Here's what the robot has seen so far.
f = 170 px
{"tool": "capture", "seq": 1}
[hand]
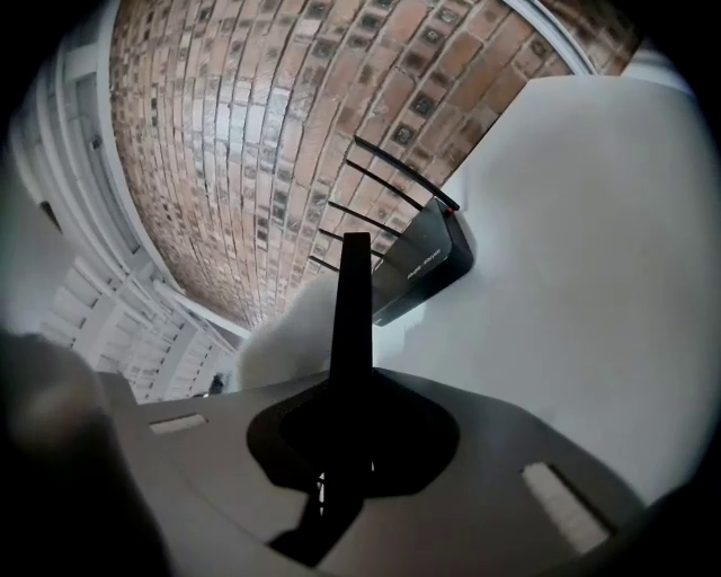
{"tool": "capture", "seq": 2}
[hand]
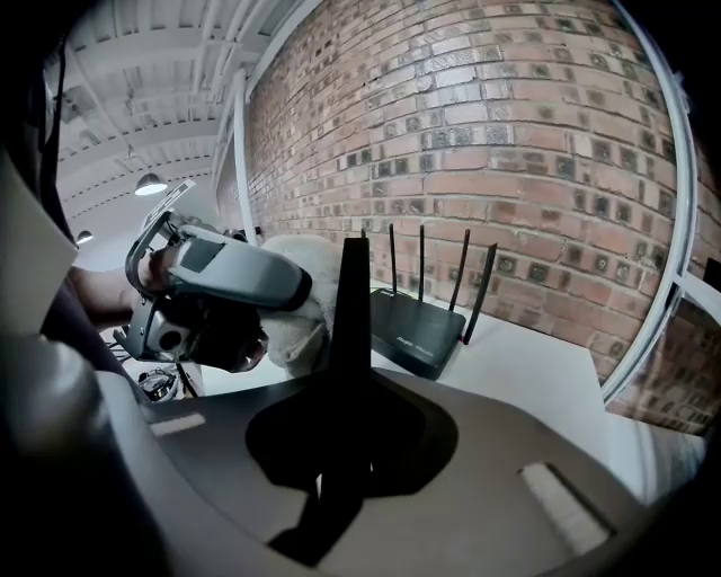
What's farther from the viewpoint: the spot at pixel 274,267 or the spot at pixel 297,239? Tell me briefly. Farther: the spot at pixel 297,239
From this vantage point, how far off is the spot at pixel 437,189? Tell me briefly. It's roughly 15.7 in from the lens.
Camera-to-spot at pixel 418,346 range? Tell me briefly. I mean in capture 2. 11.0 in.
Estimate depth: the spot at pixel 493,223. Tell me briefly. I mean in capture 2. About 13.1 in.
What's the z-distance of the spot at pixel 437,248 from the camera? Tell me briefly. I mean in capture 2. It's 18.1 in away.
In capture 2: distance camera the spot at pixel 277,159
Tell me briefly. That's 36.1 in.
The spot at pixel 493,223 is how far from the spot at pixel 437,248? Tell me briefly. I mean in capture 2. Around 6.5 in, point to point.
